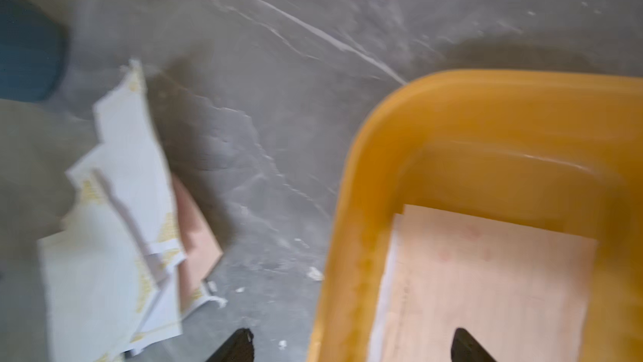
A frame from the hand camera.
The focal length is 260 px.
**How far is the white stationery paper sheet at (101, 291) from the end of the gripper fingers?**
12.5 inches

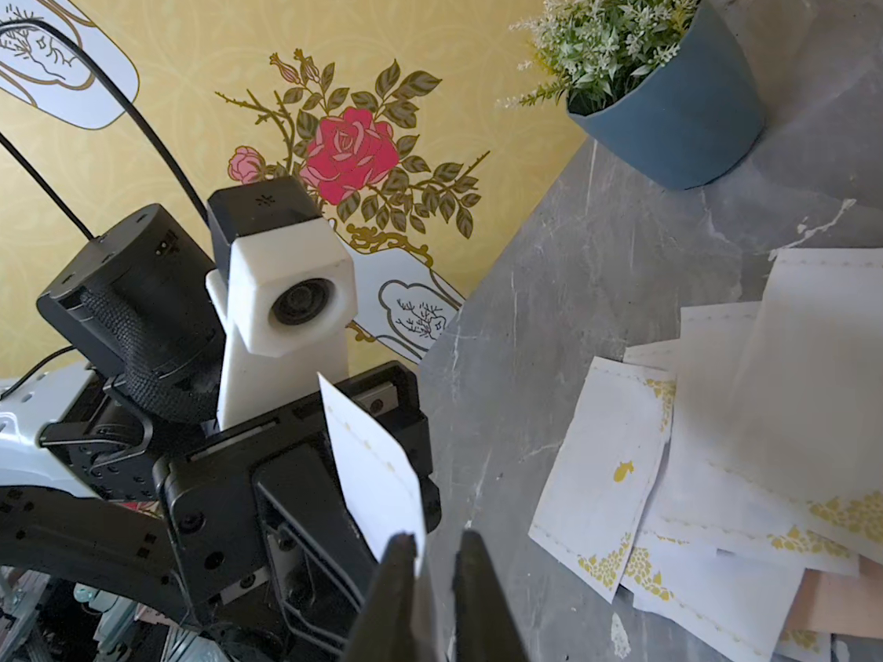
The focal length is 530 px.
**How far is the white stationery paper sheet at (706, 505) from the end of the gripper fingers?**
11.0 inches

